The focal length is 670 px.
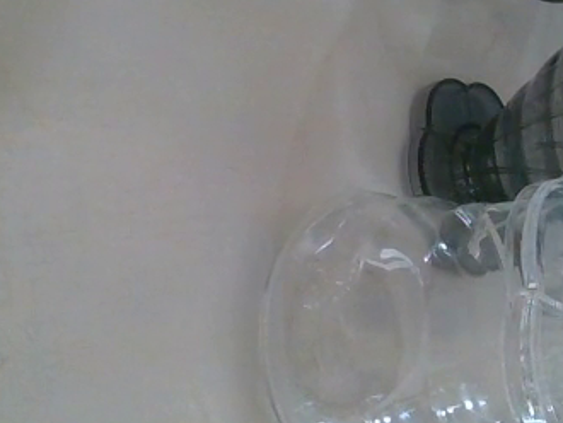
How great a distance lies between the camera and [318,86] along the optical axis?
272mm

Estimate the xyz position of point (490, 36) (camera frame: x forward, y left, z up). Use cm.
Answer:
(37.6, -11.7, 9.8)

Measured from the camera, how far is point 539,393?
158mm

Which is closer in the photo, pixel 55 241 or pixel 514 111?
pixel 55 241

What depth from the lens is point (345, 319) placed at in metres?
0.261

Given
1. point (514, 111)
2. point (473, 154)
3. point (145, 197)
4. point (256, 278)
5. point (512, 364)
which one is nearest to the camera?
point (512, 364)

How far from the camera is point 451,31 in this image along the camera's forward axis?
13.70 inches

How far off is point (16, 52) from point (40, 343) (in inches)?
3.19

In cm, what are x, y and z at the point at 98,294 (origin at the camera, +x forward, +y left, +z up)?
(19.3, 5.3, -2.4)

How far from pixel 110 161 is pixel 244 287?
0.063 m

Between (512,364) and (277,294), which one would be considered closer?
(512,364)

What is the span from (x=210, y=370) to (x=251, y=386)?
1.8 centimetres

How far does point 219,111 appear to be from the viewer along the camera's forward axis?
23.5 centimetres

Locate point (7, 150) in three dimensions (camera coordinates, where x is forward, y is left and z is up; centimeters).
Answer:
(18.2, 7.4, 1.6)

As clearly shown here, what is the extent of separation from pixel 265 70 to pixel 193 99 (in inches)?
1.48

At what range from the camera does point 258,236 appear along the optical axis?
0.238 m

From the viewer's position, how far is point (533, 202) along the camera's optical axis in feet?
0.565

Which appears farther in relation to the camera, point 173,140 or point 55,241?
point 173,140

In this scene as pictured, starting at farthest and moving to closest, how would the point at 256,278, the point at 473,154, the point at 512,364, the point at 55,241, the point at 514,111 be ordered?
the point at 473,154, the point at 514,111, the point at 256,278, the point at 55,241, the point at 512,364

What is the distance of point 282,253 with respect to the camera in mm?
245

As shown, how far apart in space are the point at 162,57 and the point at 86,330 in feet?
0.302

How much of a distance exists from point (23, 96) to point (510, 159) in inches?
7.42

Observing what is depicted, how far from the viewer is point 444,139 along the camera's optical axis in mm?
306
